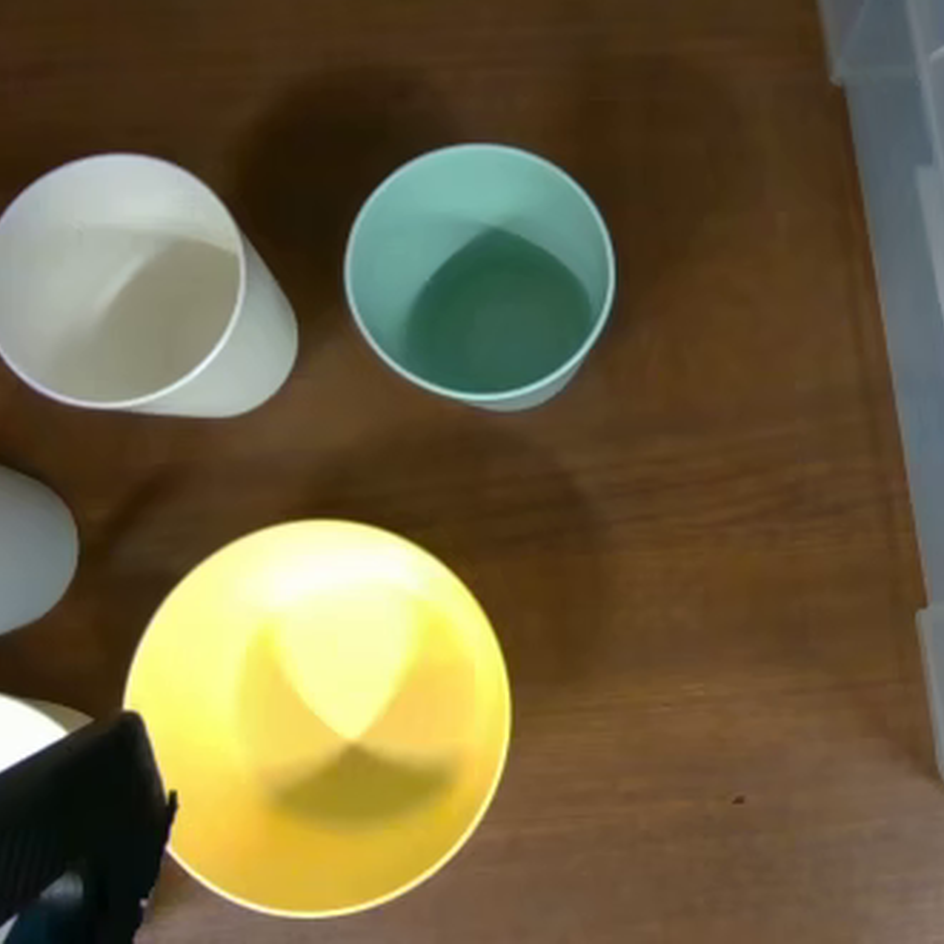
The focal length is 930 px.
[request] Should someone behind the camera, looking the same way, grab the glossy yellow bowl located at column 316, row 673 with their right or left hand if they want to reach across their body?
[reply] Right
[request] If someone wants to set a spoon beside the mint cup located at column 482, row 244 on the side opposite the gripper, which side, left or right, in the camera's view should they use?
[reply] Left
